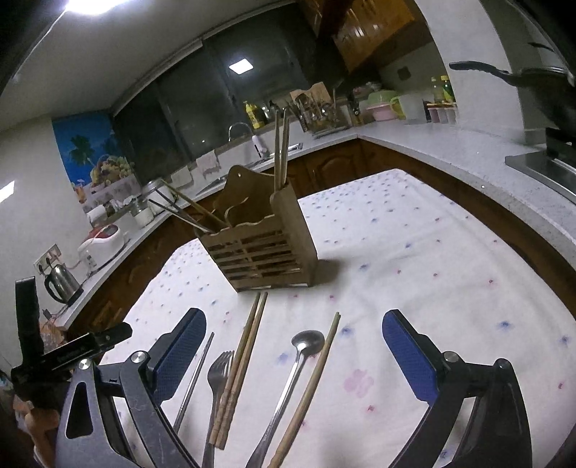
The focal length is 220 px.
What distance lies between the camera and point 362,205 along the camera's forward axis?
444 mm

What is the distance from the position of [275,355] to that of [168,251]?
1.43 m

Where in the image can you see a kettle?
(61, 282)

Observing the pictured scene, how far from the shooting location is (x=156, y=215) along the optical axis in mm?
1616

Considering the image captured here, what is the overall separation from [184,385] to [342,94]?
174.7 centimetres

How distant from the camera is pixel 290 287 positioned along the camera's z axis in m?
0.32

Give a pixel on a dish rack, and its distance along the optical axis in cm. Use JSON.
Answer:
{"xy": [320, 115], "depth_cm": 135.2}

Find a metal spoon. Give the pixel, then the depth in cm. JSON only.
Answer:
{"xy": [298, 356], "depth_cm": 21.6}

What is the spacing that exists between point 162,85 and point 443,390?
260.8 centimetres

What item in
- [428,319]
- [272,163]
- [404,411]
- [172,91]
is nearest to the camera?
[404,411]

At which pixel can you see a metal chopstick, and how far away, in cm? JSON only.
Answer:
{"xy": [194, 378], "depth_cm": 23.2}

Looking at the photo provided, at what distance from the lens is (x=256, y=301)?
321 mm

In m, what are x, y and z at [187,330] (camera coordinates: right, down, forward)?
(-0.048, 0.038, 0.088)

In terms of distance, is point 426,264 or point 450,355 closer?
point 450,355

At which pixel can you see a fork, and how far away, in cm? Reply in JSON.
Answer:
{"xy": [216, 381], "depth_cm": 21.7}

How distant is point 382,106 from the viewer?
1.21 metres

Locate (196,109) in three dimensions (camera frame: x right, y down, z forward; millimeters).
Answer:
(-908, -1303, 1663)

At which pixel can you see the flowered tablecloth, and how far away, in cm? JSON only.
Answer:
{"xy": [414, 252], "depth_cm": 26.9}

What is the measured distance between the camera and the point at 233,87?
5.105 ft

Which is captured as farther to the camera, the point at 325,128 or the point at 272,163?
the point at 325,128

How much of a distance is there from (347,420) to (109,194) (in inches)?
92.11

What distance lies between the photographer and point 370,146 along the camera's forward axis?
3.210 ft

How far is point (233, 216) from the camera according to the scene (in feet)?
0.94
